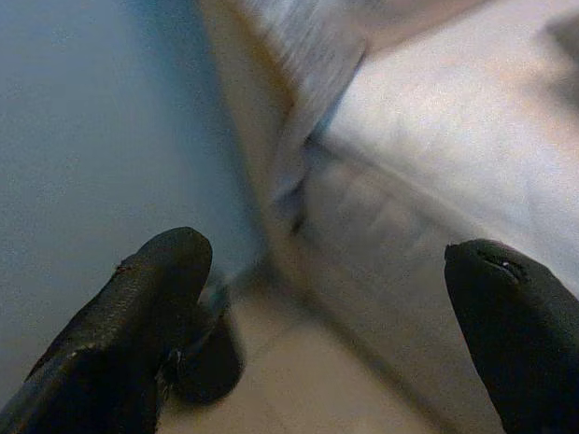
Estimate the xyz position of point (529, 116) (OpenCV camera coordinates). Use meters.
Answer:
(0.280, -0.118, 0.440)

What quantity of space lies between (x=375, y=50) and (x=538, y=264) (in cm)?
63.2

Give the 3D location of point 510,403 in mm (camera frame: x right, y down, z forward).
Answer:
(43, 36, 73)

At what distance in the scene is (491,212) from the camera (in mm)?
435

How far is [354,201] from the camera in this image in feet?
1.986

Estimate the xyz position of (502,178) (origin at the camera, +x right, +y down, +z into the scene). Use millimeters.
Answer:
(245, -44, 434)

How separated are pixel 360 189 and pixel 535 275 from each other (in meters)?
0.516

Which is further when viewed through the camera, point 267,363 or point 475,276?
point 267,363

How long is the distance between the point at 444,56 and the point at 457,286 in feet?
1.983

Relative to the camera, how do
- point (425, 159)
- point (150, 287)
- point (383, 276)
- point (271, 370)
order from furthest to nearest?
point (271, 370), point (383, 276), point (425, 159), point (150, 287)

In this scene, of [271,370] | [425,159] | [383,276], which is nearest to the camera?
[425,159]

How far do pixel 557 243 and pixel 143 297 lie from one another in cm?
43.8

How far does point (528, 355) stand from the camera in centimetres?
6.8

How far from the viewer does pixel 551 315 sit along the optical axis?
2.54 inches

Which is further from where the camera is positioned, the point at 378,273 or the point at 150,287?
the point at 378,273

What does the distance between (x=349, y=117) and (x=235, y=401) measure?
65.1 centimetres

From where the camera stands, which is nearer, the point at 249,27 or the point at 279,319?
the point at 249,27

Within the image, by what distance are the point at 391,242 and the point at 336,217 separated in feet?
0.426

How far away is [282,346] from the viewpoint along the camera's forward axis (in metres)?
0.869

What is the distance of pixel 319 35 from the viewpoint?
526 millimetres

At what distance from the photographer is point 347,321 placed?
86.8 cm

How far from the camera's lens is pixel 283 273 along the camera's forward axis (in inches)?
38.05

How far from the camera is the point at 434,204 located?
1.600 feet
